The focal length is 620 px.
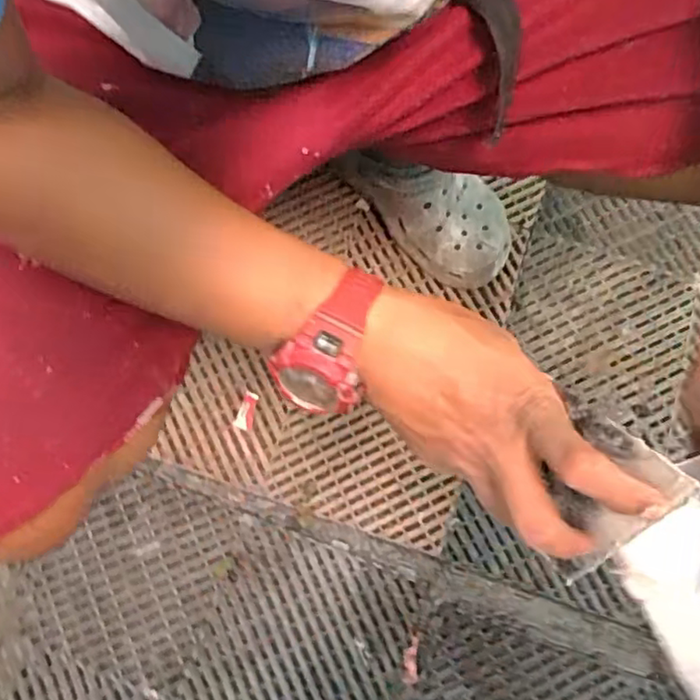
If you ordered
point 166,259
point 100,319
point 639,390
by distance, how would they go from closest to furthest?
point 166,259 < point 100,319 < point 639,390

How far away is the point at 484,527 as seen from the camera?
2.188ft

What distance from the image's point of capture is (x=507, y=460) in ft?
1.090

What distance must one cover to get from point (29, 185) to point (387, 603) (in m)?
0.526

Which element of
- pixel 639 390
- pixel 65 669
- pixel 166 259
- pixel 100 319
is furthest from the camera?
pixel 639 390

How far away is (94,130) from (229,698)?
0.537m

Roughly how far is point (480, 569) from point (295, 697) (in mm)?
230

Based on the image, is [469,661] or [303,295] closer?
[303,295]

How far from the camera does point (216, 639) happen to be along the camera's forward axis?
23.69 inches

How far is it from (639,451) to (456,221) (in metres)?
0.453

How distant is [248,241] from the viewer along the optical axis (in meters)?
0.329

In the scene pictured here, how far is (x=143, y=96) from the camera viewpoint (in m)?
0.396

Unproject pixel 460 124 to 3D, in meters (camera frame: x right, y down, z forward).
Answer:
(0.070, -0.148, 0.441)

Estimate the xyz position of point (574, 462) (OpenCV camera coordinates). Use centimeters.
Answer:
(10.4, 5.4, 30.4)

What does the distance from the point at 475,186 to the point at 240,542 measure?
1.579ft

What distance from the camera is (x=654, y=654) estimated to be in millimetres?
651

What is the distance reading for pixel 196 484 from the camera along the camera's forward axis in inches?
25.74

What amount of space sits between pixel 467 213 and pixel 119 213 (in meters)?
0.508

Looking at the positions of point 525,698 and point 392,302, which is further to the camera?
point 525,698

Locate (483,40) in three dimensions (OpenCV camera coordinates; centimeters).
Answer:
(7.9, -18.8, 41.5)

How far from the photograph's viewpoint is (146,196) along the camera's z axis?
1.015 feet

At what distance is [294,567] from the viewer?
2.084ft

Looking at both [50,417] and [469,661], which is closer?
[50,417]
